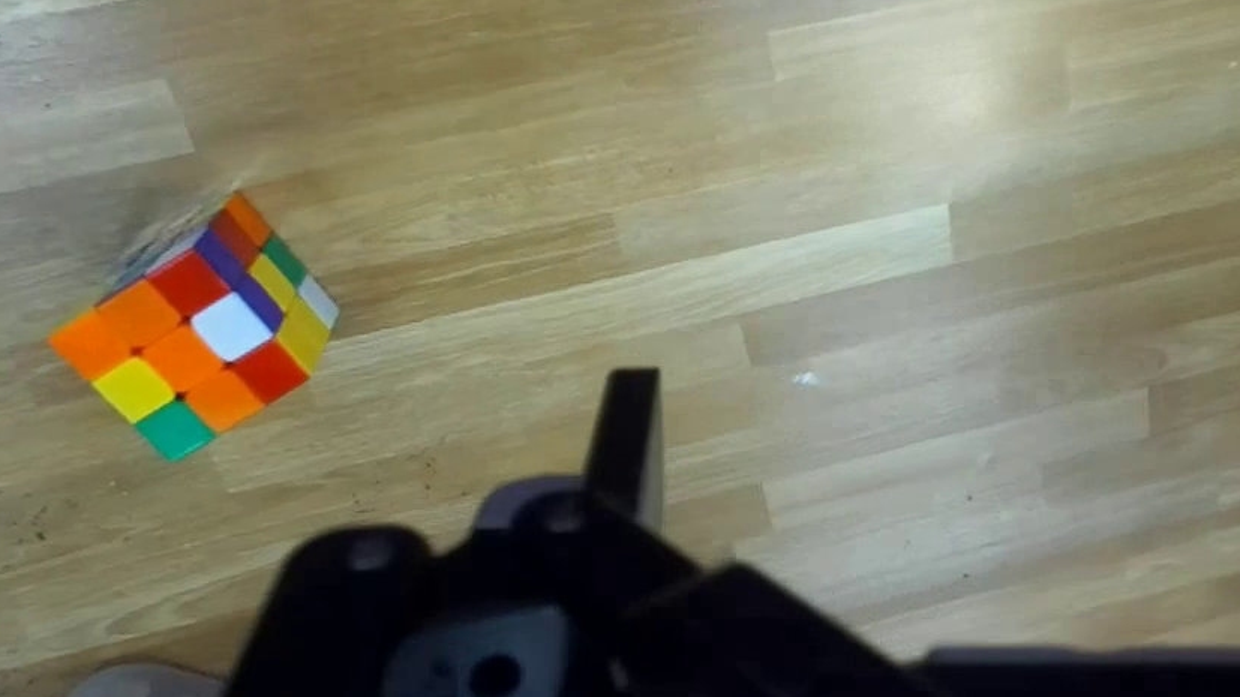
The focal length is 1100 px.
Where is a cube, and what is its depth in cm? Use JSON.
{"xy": [197, 344], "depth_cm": 34.6}
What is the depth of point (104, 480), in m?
0.427
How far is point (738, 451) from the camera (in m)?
0.471
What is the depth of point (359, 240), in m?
0.406
